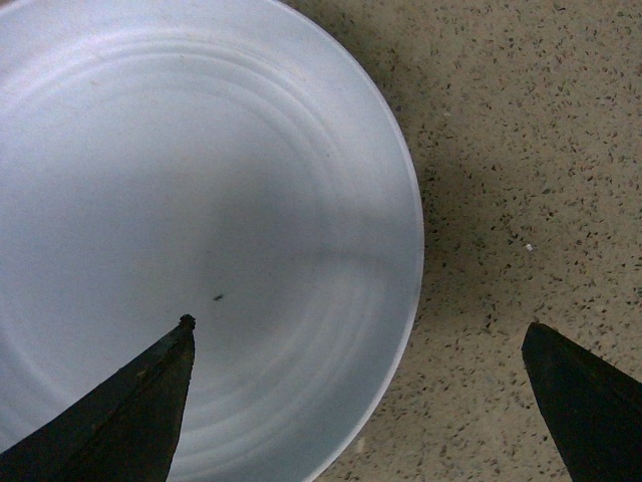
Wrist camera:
pixel [49, 364] distance from viewpoint = 158 millimetres
the blue plate located at [202, 181] range from camera = 172 millimetres
the blue plate located at [202, 181] ↔ pixel [49, 364] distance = 96 millimetres
pixel [580, 270] depth from viewpoint = 173 millimetres
pixel [346, 357] range from camera = 156 millimetres
depth at pixel [447, 379] = 165 millimetres
lens-to-pixel [314, 144] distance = 174 millimetres
